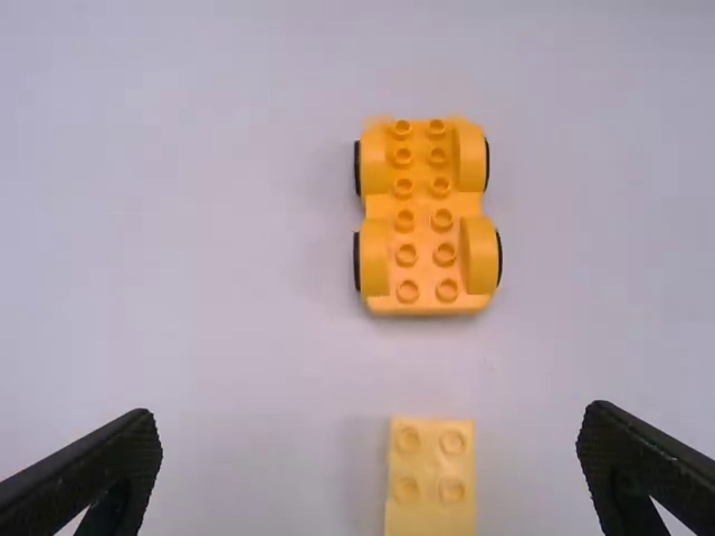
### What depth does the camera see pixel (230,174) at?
0.227 meters

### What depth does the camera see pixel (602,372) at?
0.184 meters

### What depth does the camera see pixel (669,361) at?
0.185 meters

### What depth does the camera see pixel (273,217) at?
0.217 meters

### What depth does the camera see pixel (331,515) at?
0.170 meters

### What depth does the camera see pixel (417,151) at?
0.202 meters

